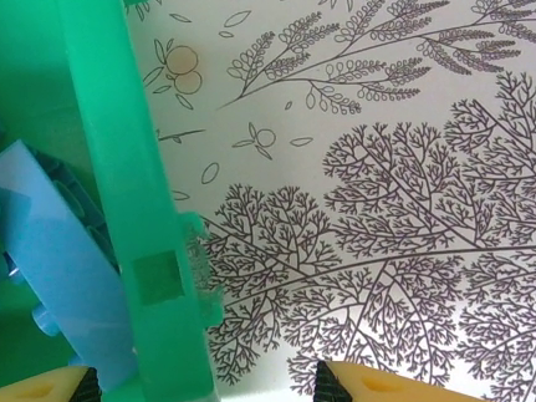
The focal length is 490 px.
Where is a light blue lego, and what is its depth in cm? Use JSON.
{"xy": [50, 245], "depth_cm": 11.4}
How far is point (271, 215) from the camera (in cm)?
14.7
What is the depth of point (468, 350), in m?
0.138
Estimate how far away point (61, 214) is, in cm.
11.6
